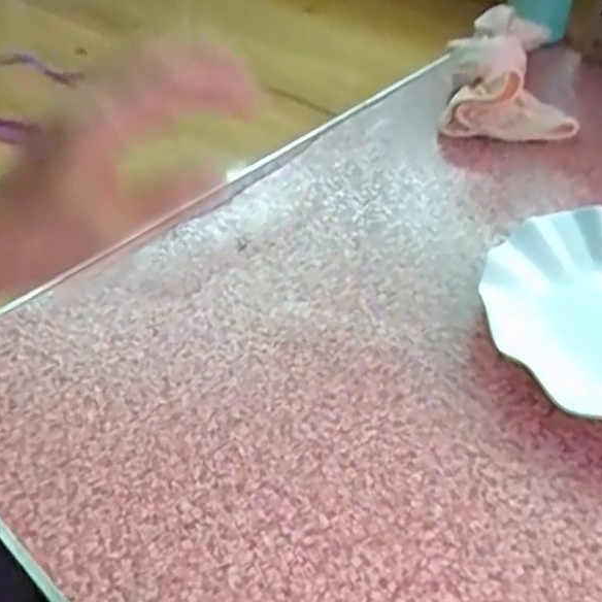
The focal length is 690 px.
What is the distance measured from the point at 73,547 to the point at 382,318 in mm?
215

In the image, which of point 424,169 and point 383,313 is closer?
point 383,313

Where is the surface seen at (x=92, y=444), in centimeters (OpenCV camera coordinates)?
(-10.9, 7.5, 36.1)

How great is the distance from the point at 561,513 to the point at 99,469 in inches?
8.90

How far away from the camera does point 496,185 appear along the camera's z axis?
0.530 metres

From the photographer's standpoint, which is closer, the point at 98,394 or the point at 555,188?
the point at 98,394

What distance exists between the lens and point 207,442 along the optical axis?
36.3 cm

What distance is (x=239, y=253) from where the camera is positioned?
1.537ft

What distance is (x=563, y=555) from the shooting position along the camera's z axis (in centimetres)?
32.1

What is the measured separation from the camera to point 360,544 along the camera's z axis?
0.323 metres

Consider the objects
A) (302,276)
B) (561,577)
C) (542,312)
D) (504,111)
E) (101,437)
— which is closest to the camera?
(561,577)

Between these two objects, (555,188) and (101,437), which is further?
(555,188)

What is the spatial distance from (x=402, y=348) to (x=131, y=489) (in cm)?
16.9

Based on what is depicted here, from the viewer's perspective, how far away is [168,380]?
0.392 meters

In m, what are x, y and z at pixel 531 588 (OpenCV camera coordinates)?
(0.100, 0.125, 0.310)

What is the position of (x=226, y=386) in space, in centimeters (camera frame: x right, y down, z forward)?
(-4.2, 4.8, 39.1)

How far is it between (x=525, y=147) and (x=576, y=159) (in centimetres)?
4.1

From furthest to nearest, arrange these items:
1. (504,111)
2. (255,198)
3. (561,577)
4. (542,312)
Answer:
(504,111), (255,198), (542,312), (561,577)

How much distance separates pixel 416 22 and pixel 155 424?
683mm

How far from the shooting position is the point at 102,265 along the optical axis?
46.1 cm

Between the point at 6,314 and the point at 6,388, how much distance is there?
5.9 centimetres

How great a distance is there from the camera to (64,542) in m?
0.323

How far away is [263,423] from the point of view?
373mm
